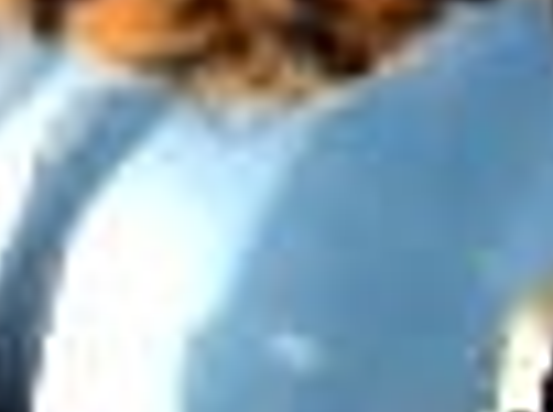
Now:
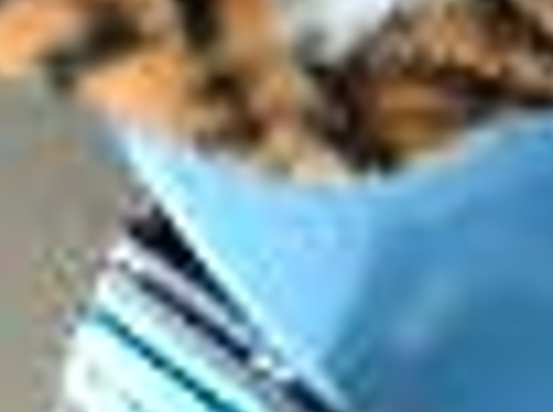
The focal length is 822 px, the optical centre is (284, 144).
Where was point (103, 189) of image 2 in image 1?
hidden
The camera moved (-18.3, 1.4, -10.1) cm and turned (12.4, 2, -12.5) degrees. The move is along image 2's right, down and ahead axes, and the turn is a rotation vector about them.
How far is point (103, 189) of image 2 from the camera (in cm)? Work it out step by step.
Same point in image 1: hidden, so can't triangulate
Depth by eye ≈ 144.2 cm
